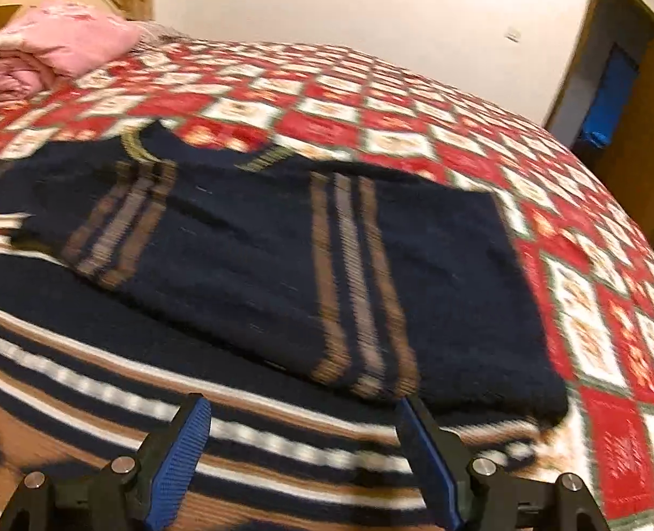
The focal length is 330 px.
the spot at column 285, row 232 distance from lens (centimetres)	19.8
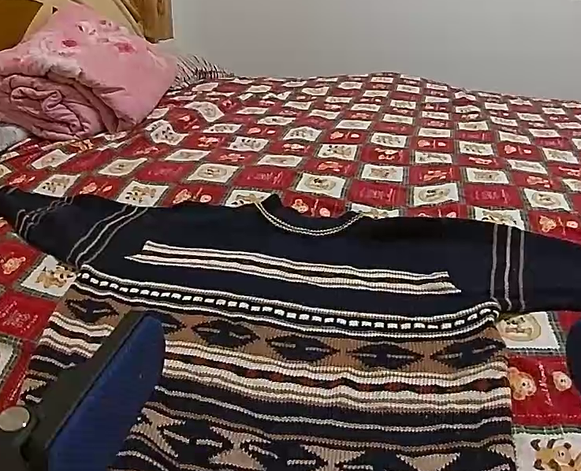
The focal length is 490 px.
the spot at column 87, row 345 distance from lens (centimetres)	41.7
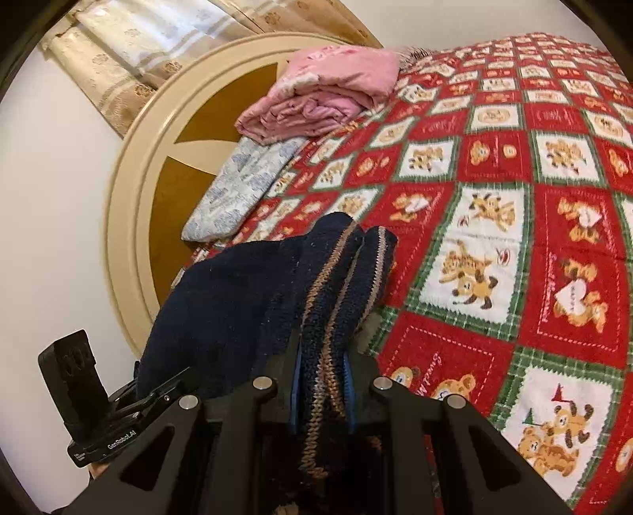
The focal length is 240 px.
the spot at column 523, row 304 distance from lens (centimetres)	12.3
